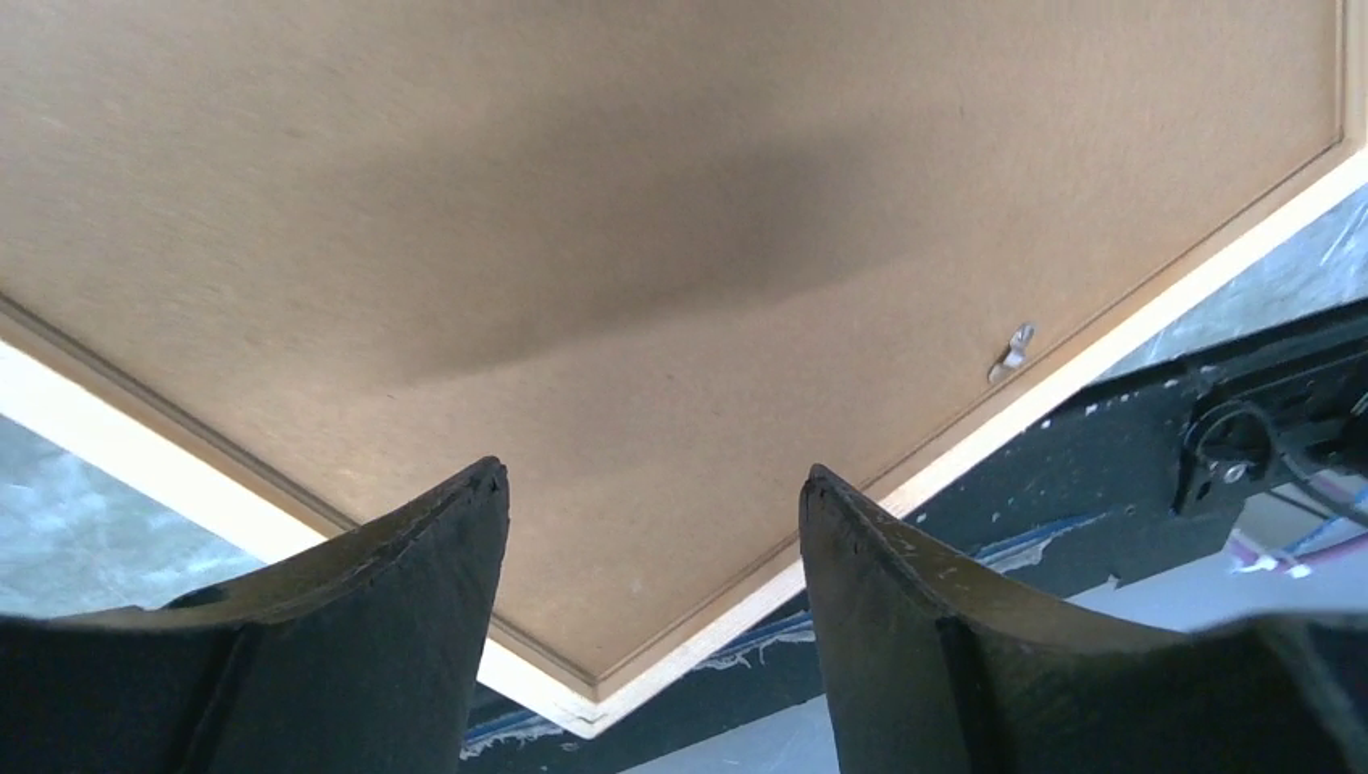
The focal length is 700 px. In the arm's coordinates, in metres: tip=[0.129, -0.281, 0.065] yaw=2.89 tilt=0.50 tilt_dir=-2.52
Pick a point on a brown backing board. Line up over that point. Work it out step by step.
Brown backing board: pixel (378, 216)
Going straight down, the gripper lands at: (600, 368)
Offset right in the picture: about -0.049 m
Offset up in the picture: about 0.046 m
Picture right, in the arm's axes = (cos(yaw), sin(yaw)) = (cos(2.89), sin(2.89)) = (-0.969, 0.249)
Picture up, in the arm's axes = (-sin(yaw), cos(yaw)) = (-0.249, -0.969)
Move = offset right * picture right + offset up * picture up = -0.049 * (-0.969, 0.249) + 0.046 * (-0.249, -0.969) = (0.036, -0.057) m
New position = tip + move = (0.129, -0.281) + (0.036, -0.057) = (0.165, -0.338) m
Distance to move = sqrt(0.036^2 + (-0.057)^2) = 0.067 m
Lined up before moving (within 0.02 m)? 0.067 >= 0.02, so no
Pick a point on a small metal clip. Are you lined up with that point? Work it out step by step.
Small metal clip: pixel (1013, 358)
Going straight down, the gripper lands at: (600, 368)
Offset right in the picture: about 0.140 m
Offset up in the picture: about -0.017 m
Picture right, in the arm's axes = (cos(yaw), sin(yaw)) = (cos(2.89), sin(2.89)) = (-0.969, 0.249)
Picture up, in the arm's axes = (-sin(yaw), cos(yaw)) = (-0.249, -0.969)
Move = offset right * picture right + offset up * picture up = 0.140 * (-0.969, 0.249) + (-0.017) * (-0.249, -0.969) = (-0.131, 0.051) m
New position = tip + move = (0.129, -0.281) + (-0.131, 0.051) = (-0.002, -0.230) m
Distance to move = sqrt((-0.131)^2 + 0.051^2) = 0.141 m
Lined up (within 0.02 m)? 0.141 >= 0.02, so no
